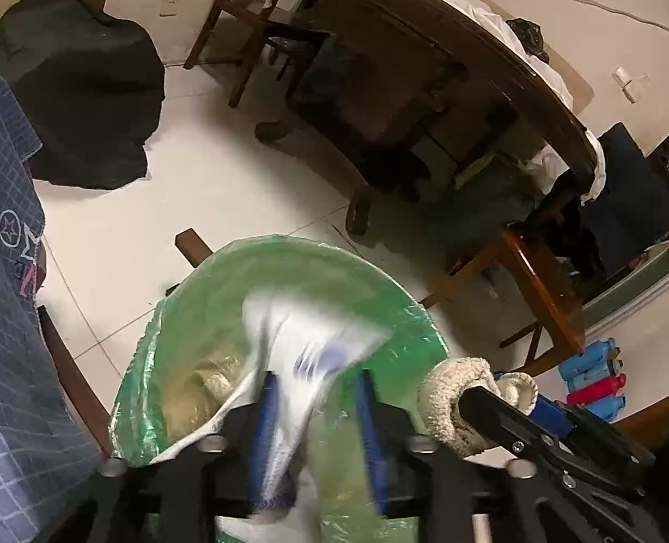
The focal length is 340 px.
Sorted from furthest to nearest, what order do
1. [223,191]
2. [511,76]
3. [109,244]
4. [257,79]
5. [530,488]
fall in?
[257,79], [223,191], [109,244], [511,76], [530,488]

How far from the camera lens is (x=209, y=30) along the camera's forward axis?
3.921ft

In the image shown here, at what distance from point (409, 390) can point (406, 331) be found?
0.188ft

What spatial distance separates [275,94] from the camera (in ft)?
4.91

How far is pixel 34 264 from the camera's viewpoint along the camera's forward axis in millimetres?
259

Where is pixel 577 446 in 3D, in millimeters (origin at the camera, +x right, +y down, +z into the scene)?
(136, 92, 129)

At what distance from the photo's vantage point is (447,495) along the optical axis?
58 mm

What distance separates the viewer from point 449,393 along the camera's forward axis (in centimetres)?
15.6

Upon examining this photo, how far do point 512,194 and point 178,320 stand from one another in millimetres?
1349

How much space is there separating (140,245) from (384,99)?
87.2 cm

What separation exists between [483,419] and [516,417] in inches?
0.63

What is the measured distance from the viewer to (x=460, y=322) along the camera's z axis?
1.17m

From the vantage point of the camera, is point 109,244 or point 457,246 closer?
point 109,244

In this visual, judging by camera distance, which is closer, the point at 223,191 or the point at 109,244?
the point at 109,244

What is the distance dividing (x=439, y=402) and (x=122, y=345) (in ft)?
2.13

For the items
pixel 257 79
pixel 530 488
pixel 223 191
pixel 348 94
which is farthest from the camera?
pixel 257 79

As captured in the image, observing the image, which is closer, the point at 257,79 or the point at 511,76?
the point at 511,76

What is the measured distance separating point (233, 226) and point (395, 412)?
0.87 meters

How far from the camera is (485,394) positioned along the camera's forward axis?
0.445ft

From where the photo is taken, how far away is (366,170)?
3.429 ft

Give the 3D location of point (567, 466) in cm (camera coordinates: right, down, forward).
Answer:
(9.5, 7.5, 9.2)

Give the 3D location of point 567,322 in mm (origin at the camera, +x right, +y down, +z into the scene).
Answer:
(630, 123, 736)

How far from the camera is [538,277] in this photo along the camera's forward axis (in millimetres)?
751
